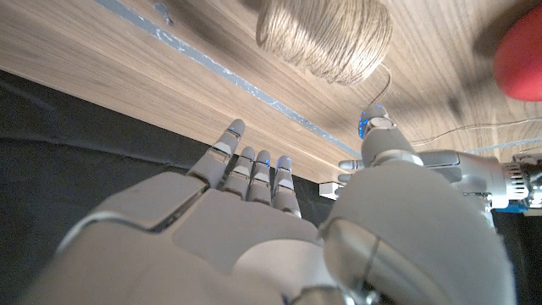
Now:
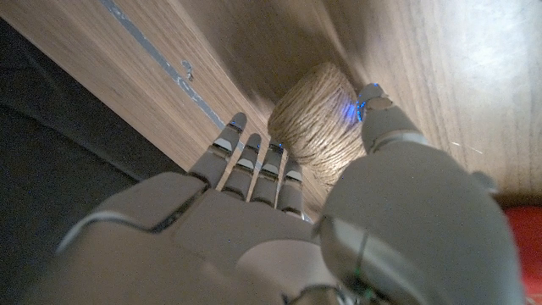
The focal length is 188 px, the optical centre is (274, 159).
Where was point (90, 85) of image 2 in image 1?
[73, 88]
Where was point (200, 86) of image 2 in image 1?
[183, 30]
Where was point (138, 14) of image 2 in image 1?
out of view
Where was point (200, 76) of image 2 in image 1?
[179, 16]
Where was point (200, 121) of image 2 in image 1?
[195, 74]
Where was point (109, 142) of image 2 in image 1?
[120, 138]
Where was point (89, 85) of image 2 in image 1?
[72, 89]
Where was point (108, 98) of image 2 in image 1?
[97, 95]
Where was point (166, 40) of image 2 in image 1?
out of view
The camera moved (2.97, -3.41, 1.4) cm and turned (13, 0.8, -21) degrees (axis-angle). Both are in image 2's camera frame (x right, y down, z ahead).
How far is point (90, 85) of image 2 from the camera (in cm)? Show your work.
Match in image 1: (73, 88)
Lens distortion: small, but non-square pixels can throw off triangulation
Estimated depth ≈ 34.8 cm
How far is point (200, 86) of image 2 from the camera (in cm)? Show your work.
Match in image 1: (183, 30)
Lens distortion: small, but non-square pixels can throw off triangulation
Estimated depth ≈ 23.5 cm
